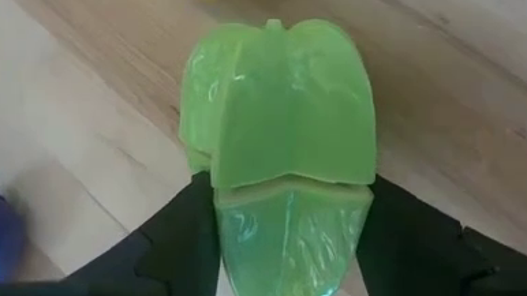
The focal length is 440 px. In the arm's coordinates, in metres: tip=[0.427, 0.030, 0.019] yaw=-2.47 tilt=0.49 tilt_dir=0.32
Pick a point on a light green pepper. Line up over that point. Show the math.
Light green pepper: pixel (280, 137)
Going straight down, the gripper lands at: (287, 186)
Offset right in the picture ≈ 0.006 m
Offset up in the picture ≈ 0.017 m
Picture right, in the arm's axes = (cos(yaw), sin(yaw)) = (cos(-2.47), sin(-2.47)) = (-0.783, -0.622)
Picture up, in the arm's axes = (-sin(yaw), cos(yaw)) = (0.622, -0.783)
Move = offset right · picture right + offset up · picture up = 0.006 · (-0.783, -0.622) + 0.017 · (0.622, -0.783) = (0.006, -0.017) m
New position = tip + move = (0.427, 0.030) + (0.006, -0.017) = (0.433, 0.013) m
Length of the move = √(0.006² + (-0.017)²) = 0.018 m
Already lined up (within 0.02 m)? 0.018 < 0.02, so yes
